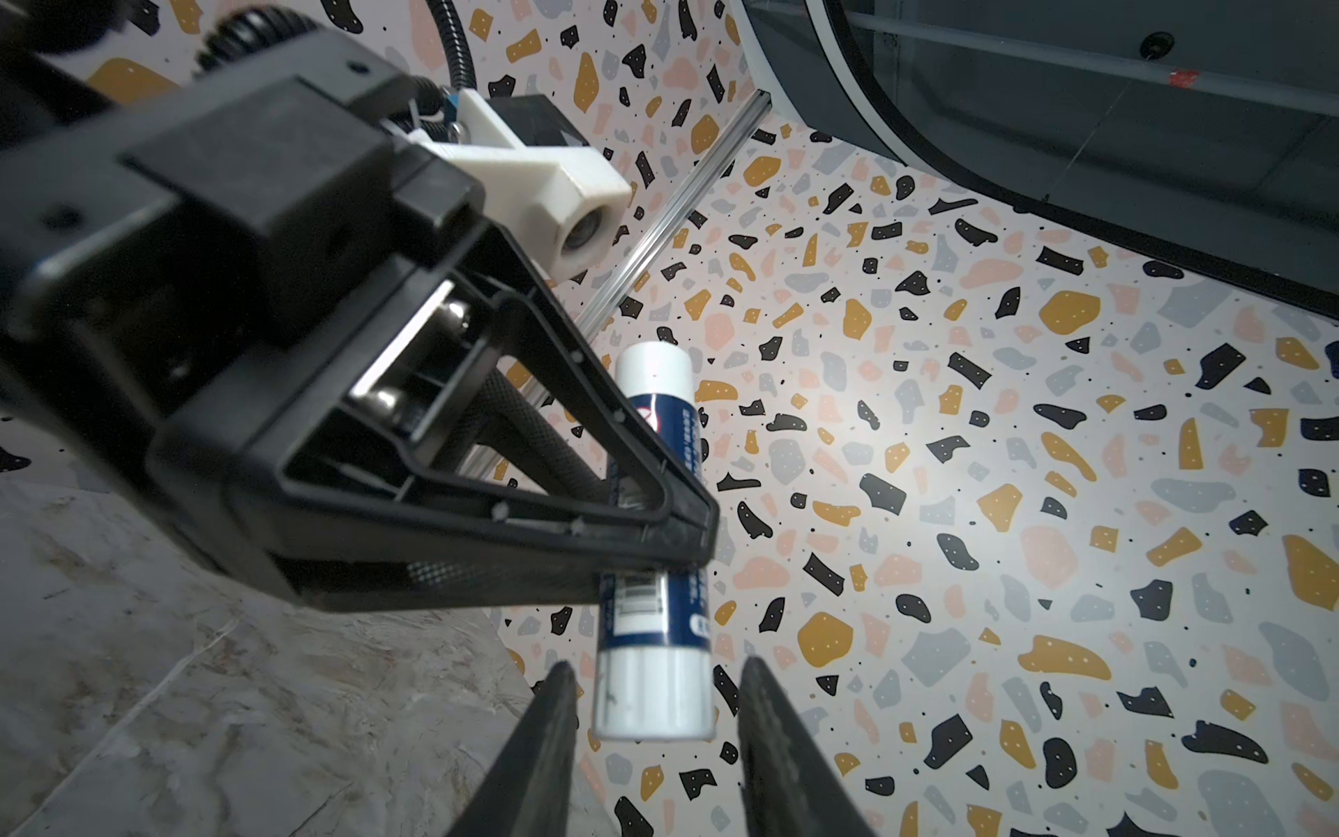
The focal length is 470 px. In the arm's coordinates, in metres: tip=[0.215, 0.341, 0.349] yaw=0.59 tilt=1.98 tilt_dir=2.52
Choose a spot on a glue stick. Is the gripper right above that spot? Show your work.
Glue stick: at (653, 664)
Going straight down, the gripper lands at: (653, 682)
Offset right in the image ≈ -0.003 m
Offset up in the image ≈ -0.003 m
Image right, in the arm's axes = (cos(yaw), sin(yaw)) = (cos(0.59), sin(0.59)) = (0.831, 0.556)
Image up, in the arm's axes = (-sin(yaw), cos(yaw)) = (-0.556, 0.831)
Move = offset right × image right + offset up × image up = -0.003 × (0.831, 0.556) + (-0.003) × (-0.556, 0.831) = (-0.001, -0.004) m
Target = tip + move = (0.215, 0.341) + (-0.001, -0.004) = (0.214, 0.337) m
Length of the move = √((-0.001)² + (-0.004)²) = 0.004 m
Lined up (within 0.02 m)? 0.004 < 0.02, so yes
